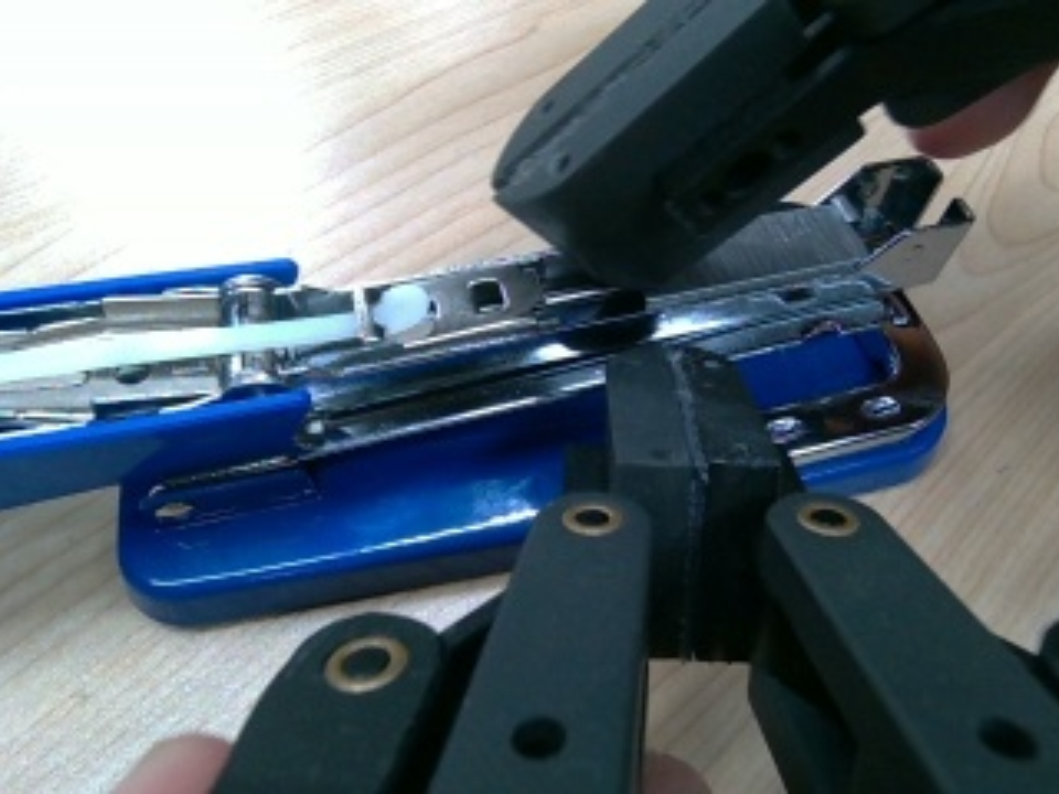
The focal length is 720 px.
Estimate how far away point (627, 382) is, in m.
0.087
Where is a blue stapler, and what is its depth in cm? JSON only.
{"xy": [325, 431], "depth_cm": 9.9}
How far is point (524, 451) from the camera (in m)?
0.109
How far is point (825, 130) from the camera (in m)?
0.078
